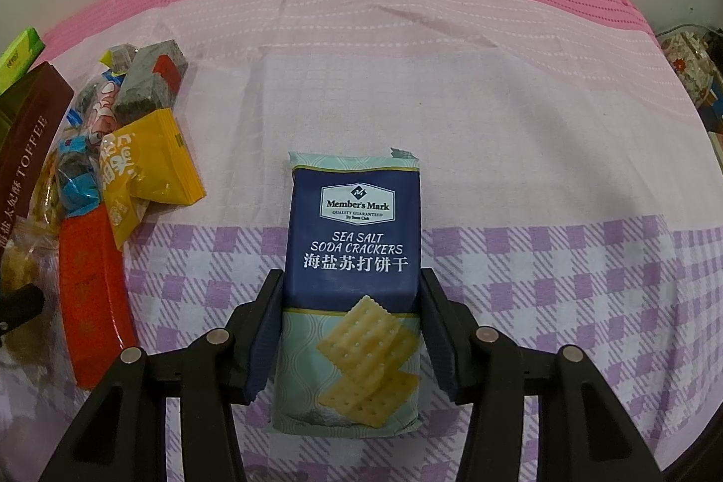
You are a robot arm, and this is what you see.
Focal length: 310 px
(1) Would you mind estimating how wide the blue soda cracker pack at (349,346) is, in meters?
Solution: Roughly 0.048m
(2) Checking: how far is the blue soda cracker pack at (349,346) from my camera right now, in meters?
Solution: Roughly 0.095m
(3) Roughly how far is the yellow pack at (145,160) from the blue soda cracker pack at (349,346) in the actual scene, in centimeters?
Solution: Roughly 12.4cm
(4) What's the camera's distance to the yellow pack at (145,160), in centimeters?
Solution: Roughly 12.5cm
